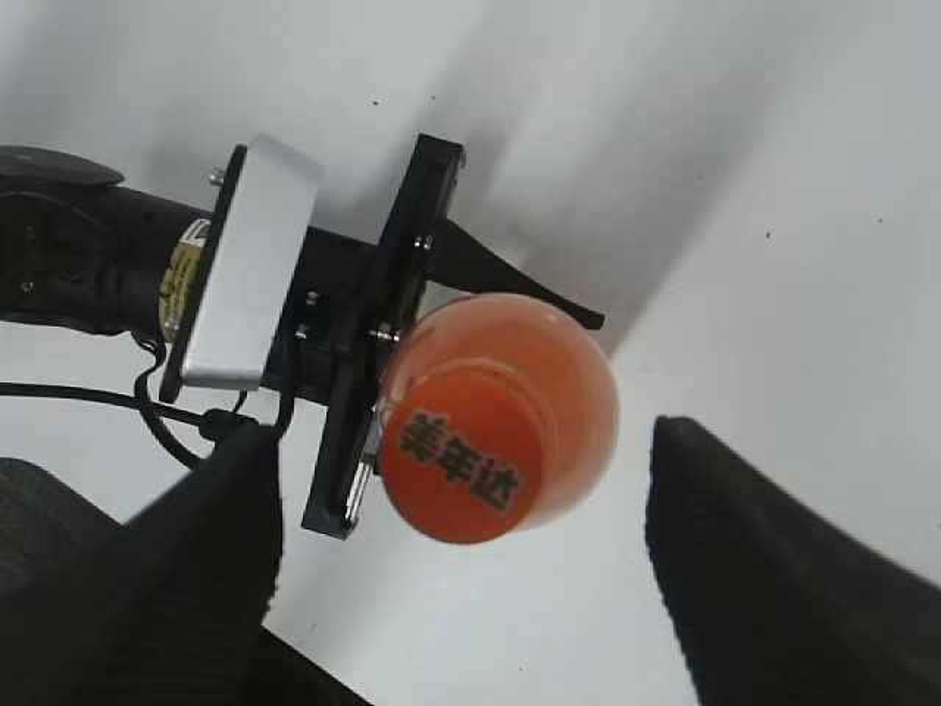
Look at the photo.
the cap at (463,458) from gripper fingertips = 4 millimeters
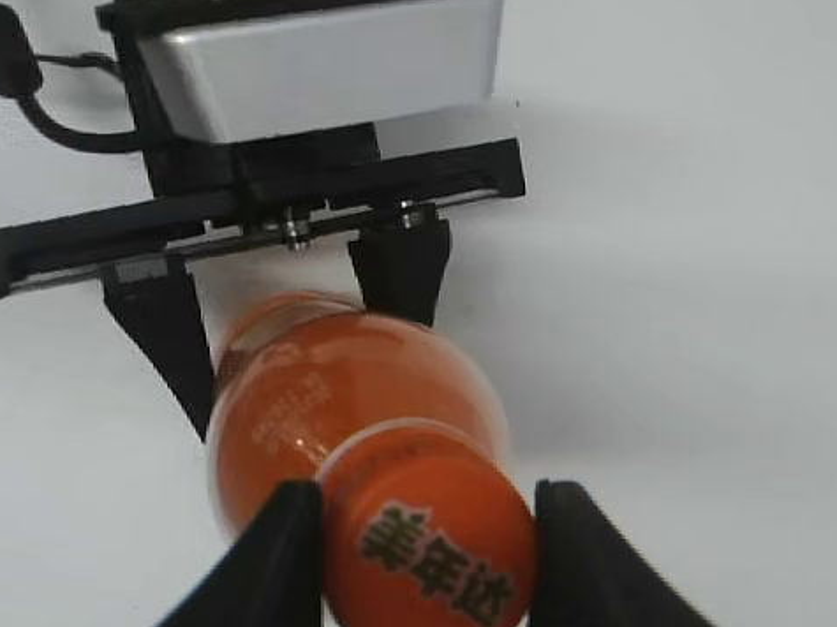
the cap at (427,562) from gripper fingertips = 15 millimeters
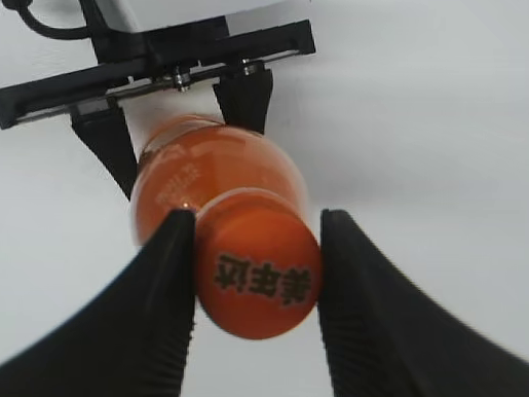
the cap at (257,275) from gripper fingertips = 14 millimeters
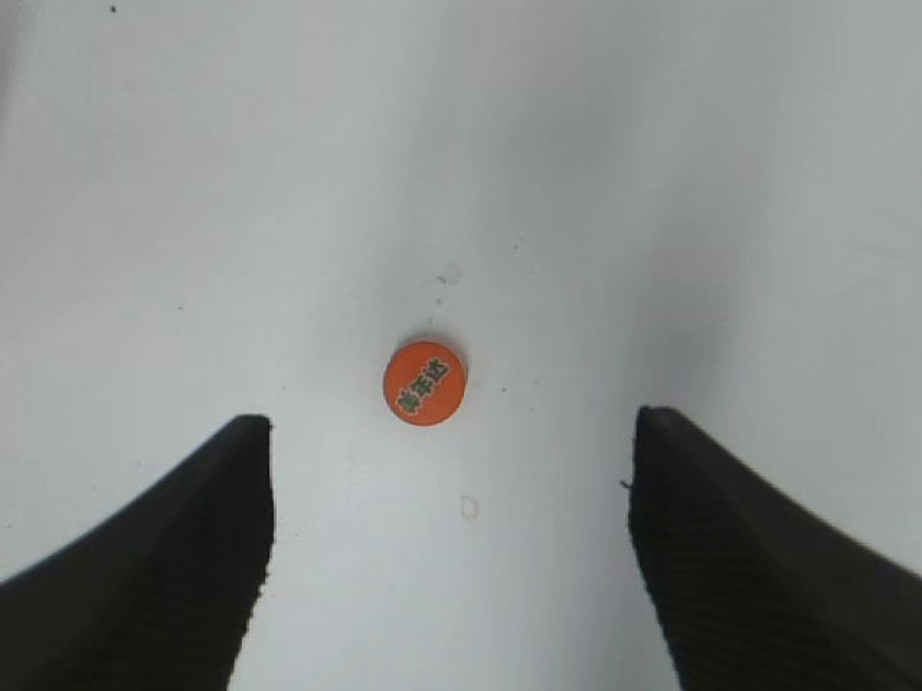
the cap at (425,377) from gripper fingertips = 118 millimeters
